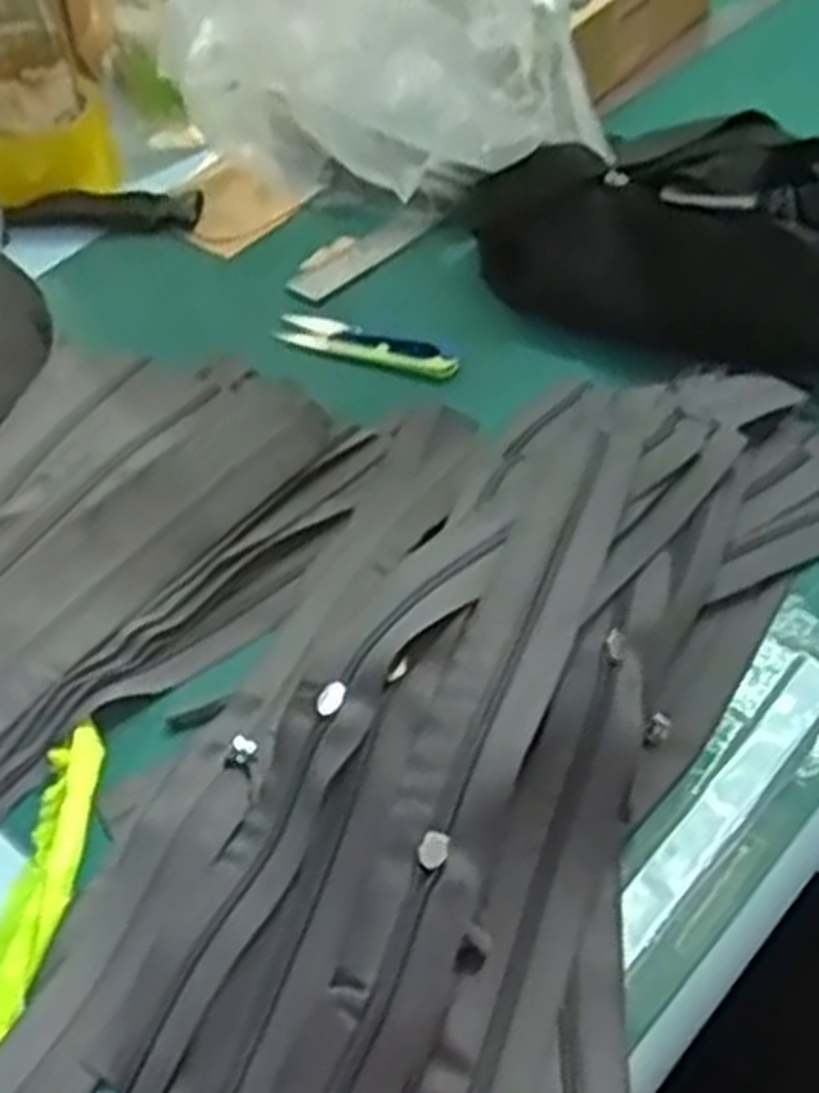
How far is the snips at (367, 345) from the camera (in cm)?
73.4
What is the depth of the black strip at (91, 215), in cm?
84.5
